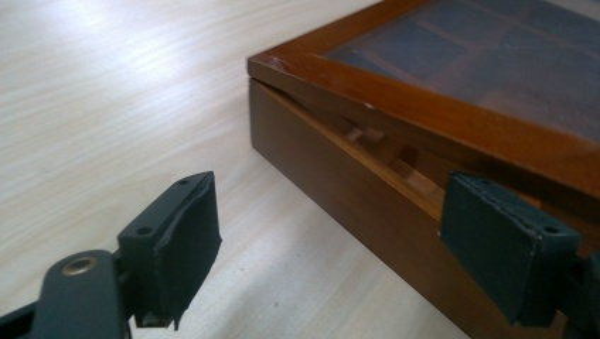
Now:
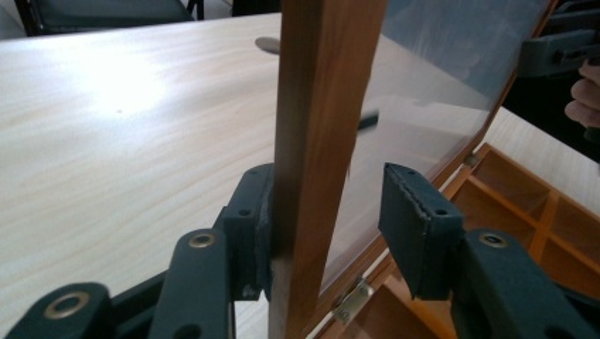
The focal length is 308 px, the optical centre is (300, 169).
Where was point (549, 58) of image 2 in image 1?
moved
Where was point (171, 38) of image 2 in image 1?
out of view
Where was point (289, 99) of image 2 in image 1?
on the gripper
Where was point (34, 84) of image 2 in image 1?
out of view
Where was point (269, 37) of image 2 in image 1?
out of view
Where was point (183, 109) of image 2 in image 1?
out of view
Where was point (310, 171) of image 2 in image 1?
on the gripper
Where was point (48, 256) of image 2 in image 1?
[83, 77]
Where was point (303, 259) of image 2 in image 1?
on the gripper
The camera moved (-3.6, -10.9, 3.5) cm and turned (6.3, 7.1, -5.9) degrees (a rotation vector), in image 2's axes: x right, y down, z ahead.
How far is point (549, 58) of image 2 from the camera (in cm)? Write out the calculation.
Match in image 1: it moved, so can't triangulate
Estimated depth ≈ 19.4 cm
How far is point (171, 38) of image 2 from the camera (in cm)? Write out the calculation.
Match in image 1: out of view, so can't triangulate
Estimated depth ≈ 36.0 cm
